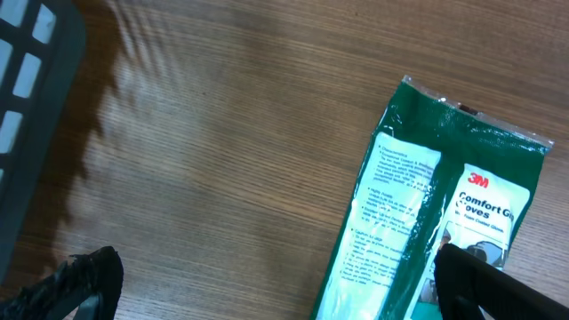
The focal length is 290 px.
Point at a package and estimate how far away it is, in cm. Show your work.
Location: (449, 174)
Opposite edges: (352, 194), (507, 253)
Span in pixels = sqrt((507 - 352)^2 + (253 - 194)^2) = 166 px
Actual span ≈ 12.7 cm
Depth = focal length * actual span / span in pixels = 290 * 12.7 / 166 = 22.2 cm
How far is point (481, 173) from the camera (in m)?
0.221
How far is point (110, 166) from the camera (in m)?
0.227
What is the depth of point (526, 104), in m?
0.239
